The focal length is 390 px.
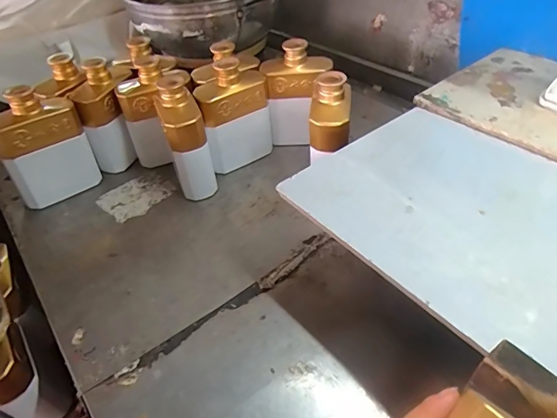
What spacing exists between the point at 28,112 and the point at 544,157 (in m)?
0.64

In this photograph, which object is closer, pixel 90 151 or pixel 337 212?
pixel 337 212

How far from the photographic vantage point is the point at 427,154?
1.427 feet

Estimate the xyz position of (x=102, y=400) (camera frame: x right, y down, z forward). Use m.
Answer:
(-0.172, 0.187, 0.386)

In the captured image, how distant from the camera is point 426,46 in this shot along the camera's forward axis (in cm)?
69.9

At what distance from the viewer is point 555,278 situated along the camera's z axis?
30.4cm

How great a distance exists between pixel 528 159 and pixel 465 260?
16.9 cm

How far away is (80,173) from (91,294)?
0.737 ft

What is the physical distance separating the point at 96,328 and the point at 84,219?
198mm

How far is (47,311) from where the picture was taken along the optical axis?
1.561 feet

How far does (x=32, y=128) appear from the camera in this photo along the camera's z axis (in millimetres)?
551

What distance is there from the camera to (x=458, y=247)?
0.34 metres

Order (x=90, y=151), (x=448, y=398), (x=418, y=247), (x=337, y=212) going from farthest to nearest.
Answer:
(x=90, y=151), (x=337, y=212), (x=418, y=247), (x=448, y=398)

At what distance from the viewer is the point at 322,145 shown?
20.16 inches

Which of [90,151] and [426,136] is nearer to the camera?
[426,136]

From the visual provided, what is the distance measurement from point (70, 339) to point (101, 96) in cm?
34.2

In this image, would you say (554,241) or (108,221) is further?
(108,221)

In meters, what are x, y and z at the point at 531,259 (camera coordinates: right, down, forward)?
(0.206, 0.041, 0.320)

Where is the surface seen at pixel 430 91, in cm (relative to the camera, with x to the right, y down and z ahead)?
(19.9, -15.4, 51.4)

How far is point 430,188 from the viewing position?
395 mm

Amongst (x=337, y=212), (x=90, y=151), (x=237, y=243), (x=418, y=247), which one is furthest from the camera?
(x=90, y=151)

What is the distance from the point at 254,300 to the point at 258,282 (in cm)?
2.4

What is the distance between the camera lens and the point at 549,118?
448 millimetres
